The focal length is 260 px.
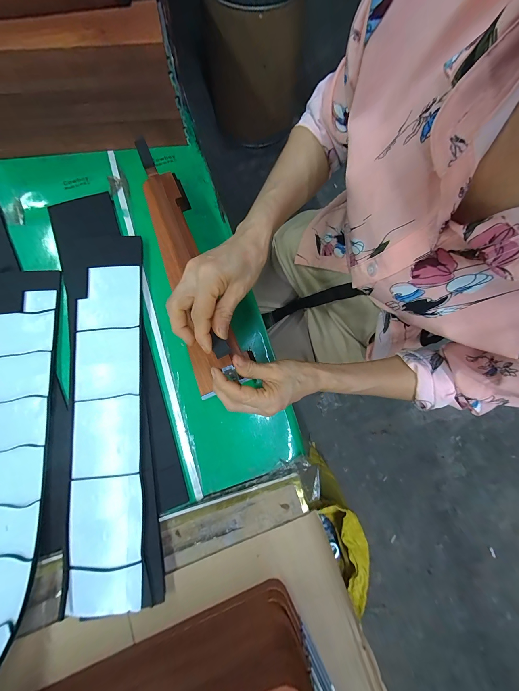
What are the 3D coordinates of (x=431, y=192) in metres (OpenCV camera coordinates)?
(0.121, -0.108, 0.183)

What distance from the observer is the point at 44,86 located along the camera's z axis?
356mm

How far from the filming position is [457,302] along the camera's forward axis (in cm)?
19.6

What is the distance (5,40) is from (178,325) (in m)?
0.426

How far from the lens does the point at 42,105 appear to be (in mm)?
376

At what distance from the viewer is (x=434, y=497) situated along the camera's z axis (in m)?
0.979

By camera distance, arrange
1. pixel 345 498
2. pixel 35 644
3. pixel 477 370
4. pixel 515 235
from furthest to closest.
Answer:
pixel 345 498 > pixel 35 644 > pixel 477 370 > pixel 515 235

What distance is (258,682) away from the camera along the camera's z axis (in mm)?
210

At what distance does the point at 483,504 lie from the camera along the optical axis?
3.216 feet

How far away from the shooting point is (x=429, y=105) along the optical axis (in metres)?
0.165

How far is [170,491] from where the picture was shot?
336mm

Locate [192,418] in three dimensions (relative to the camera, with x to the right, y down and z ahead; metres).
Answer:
(-0.093, 0.102, 0.361)

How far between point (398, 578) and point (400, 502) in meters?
0.249

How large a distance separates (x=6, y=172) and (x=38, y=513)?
0.539m

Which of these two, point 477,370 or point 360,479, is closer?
point 477,370

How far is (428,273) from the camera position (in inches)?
7.87

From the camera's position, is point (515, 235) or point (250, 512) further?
point (250, 512)

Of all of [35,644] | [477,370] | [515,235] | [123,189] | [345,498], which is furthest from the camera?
[345,498]

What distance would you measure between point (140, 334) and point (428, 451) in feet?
3.704

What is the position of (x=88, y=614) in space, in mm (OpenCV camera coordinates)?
(-198, 313, 302)

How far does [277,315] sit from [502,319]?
0.446 m

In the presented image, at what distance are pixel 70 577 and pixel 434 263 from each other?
1.670 feet

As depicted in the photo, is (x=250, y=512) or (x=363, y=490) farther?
(x=363, y=490)
